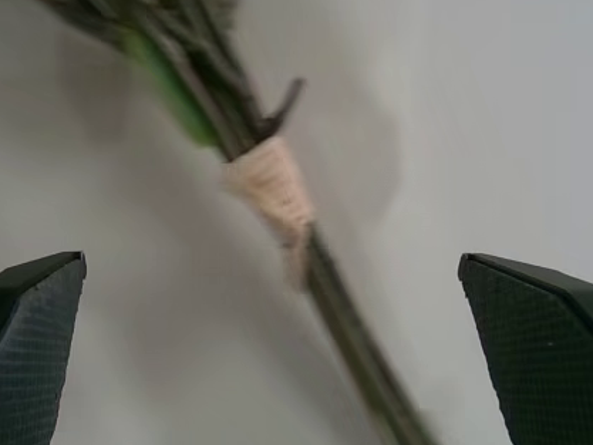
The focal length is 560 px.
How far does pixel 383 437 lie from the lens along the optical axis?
13.3cm

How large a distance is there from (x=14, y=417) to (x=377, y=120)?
0.320 ft

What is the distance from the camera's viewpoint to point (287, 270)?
130mm

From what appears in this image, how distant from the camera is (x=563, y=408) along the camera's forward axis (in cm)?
7.8

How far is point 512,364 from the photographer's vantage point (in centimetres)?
9.1

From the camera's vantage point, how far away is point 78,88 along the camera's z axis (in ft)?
0.399

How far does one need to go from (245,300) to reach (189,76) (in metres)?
0.051

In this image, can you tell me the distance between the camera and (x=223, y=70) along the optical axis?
0.113 metres

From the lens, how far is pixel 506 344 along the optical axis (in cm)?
9.3

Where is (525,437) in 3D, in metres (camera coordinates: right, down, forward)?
(0.034, 0.032, 0.086)

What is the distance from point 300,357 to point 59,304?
61 mm

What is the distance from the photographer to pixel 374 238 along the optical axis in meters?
0.132

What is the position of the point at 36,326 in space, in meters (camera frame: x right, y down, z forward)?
(-0.037, 0.015, 0.075)

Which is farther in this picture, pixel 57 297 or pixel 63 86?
pixel 63 86

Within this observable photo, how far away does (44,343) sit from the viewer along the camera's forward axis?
0.079 m

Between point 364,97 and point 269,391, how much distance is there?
0.234ft

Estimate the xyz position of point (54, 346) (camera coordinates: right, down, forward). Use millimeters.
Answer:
(-38, 19, 84)

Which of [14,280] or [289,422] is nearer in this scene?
[14,280]

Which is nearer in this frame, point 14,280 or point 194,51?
point 14,280

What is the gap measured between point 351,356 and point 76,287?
0.213ft
